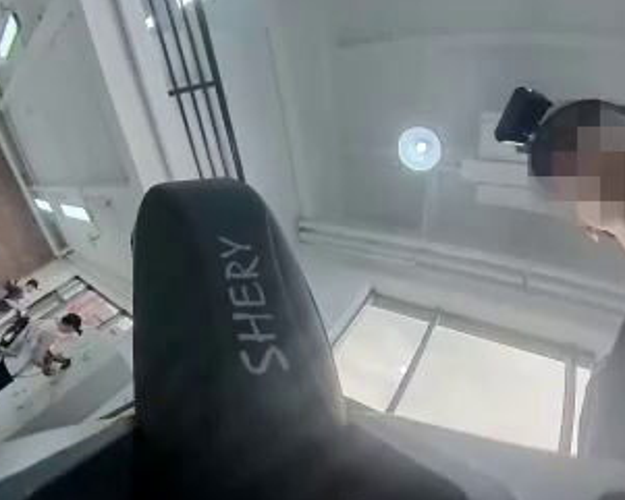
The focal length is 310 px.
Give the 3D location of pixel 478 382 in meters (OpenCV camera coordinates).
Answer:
(1.810, 1.372, 3.137)

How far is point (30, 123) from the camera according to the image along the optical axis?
12.696 feet

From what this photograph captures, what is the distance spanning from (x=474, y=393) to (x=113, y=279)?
580.0 cm

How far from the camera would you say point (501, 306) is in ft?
11.40

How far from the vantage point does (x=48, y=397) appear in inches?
88.36

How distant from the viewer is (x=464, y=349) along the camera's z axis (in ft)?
11.58

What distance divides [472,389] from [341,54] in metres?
4.55

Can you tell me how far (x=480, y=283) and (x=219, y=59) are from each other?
405.5 centimetres

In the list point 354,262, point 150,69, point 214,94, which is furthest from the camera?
point 354,262

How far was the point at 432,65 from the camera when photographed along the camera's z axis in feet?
12.46

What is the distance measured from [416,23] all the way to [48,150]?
5857 millimetres

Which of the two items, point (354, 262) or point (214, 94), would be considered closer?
point (214, 94)

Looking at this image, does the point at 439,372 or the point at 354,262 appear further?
the point at 354,262

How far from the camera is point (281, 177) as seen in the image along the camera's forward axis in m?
4.43

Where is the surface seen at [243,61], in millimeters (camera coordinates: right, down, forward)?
(-751, -2342, 3480)

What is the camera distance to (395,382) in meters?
3.22

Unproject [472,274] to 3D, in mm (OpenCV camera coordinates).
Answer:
(2004, 296, 3875)

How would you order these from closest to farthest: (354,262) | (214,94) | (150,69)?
(150,69), (214,94), (354,262)

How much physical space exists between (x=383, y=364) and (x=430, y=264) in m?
1.44

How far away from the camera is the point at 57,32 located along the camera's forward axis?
233.9 centimetres

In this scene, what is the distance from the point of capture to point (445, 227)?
4306mm

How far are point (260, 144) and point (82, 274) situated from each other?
4828 millimetres
